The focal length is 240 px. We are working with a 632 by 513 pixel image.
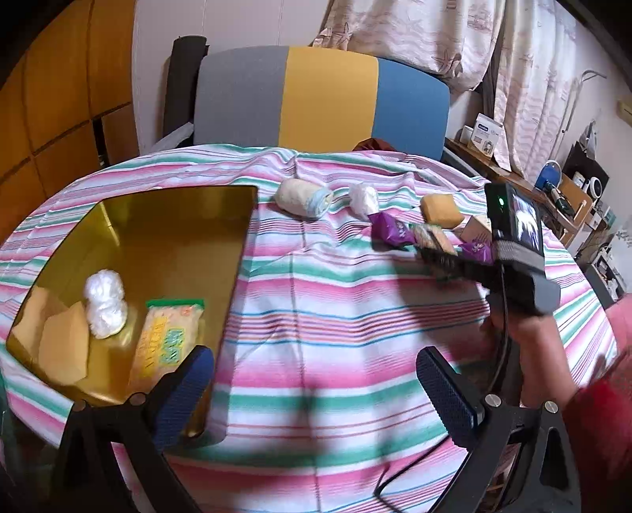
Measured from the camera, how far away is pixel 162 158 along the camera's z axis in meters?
0.419

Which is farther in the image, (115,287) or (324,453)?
(115,287)

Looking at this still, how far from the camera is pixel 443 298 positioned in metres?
0.255

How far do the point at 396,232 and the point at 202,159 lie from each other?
420 mm

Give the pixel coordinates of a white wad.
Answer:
[105,304]

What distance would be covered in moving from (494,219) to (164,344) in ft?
0.956

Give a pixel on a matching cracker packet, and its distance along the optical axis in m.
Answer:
(168,339), 0.156 m

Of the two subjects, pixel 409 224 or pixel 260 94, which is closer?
pixel 409 224

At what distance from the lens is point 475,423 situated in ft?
0.179

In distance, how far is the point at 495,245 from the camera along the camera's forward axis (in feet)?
0.532

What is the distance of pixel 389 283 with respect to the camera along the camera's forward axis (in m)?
0.259

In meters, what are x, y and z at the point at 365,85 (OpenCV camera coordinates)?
(0.208, -0.768, 0.736)

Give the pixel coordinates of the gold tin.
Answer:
(158,245)

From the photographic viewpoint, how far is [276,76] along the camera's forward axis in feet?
2.297

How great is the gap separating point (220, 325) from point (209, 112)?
3.173 ft

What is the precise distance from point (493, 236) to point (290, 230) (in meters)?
0.231

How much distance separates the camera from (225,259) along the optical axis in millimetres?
260

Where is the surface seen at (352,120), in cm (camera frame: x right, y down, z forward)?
(15.6, -62.6, 82.4)

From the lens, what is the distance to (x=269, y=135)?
2.774 ft

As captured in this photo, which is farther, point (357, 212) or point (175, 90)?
point (175, 90)
